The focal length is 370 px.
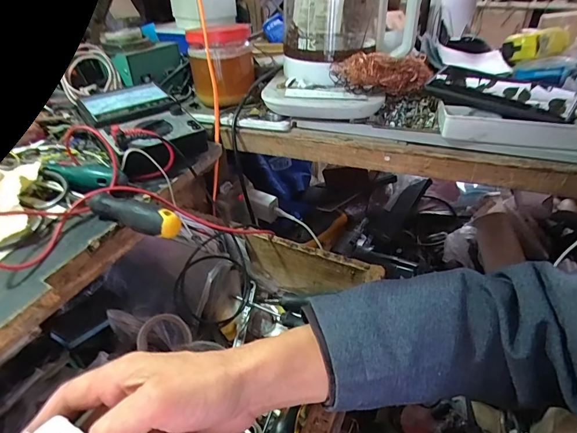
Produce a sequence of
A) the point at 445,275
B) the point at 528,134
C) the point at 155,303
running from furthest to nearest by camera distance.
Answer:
the point at 155,303 → the point at 528,134 → the point at 445,275

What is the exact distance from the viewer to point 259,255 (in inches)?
19.12

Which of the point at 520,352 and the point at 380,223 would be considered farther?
the point at 380,223

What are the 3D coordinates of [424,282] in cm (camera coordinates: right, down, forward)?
(11.7, 5.7, 31.9)

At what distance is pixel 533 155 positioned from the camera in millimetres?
409

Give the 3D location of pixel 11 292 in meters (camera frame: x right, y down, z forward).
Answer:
(-0.219, 0.060, 0.293)

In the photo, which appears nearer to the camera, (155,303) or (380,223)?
(155,303)

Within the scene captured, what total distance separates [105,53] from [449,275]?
58.7 cm

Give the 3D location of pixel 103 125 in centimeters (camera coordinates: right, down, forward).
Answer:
(-22.3, -10.9, 44.5)

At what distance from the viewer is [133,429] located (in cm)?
20.9

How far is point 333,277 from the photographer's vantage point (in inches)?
17.73

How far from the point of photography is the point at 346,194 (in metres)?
0.92

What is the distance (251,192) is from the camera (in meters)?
0.60

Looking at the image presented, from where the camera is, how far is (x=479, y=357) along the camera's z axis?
11.46 inches

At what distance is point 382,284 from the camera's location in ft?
1.07

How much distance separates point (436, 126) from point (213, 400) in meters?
0.40

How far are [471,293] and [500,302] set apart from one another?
2.1cm

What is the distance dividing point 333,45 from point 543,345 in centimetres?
43.2

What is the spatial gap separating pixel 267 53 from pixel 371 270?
0.44m

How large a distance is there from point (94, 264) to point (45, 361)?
4.23 inches

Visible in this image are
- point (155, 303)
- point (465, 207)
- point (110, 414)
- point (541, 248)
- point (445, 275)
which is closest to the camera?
point (110, 414)

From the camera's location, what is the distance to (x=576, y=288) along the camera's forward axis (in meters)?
0.27

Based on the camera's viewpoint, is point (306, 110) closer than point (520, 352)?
No
